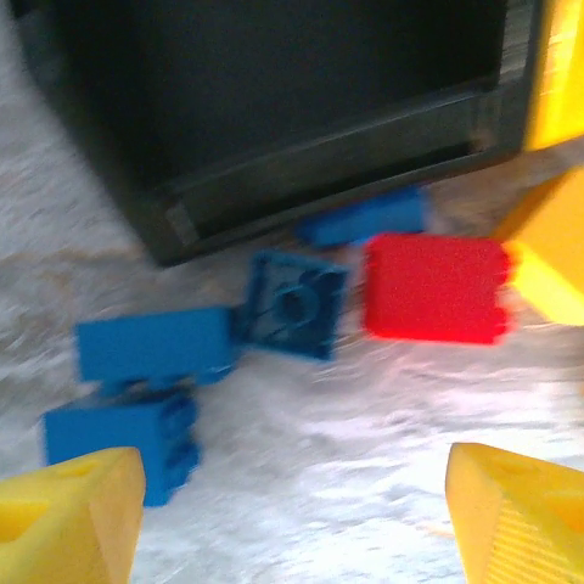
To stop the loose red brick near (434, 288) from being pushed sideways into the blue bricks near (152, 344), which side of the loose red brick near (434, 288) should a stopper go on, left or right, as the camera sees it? left
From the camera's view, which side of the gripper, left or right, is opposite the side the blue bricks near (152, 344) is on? right
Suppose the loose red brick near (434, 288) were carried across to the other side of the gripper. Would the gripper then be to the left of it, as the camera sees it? no
